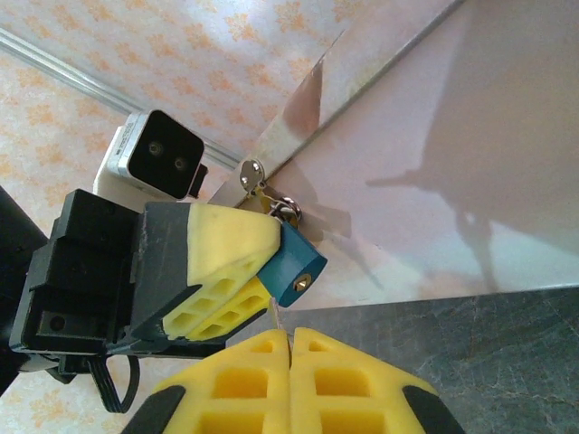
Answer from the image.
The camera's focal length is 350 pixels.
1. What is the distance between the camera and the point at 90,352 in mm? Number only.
156
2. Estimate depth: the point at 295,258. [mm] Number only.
134
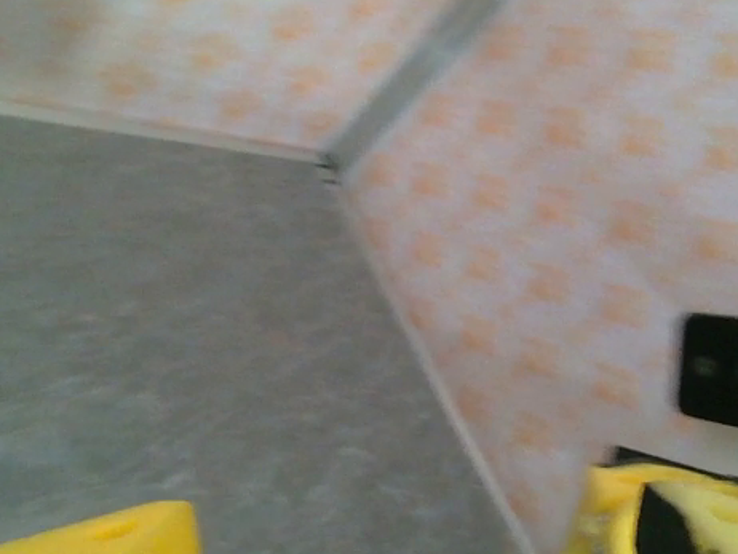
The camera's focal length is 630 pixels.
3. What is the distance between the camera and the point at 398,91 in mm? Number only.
869
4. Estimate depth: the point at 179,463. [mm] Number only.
500
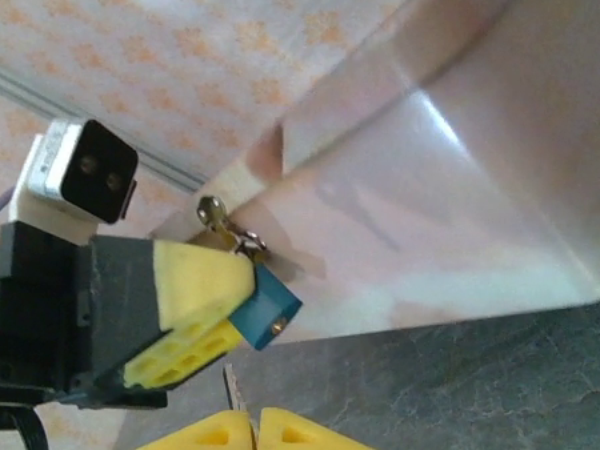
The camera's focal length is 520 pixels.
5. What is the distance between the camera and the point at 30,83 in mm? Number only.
851
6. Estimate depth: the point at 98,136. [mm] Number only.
238
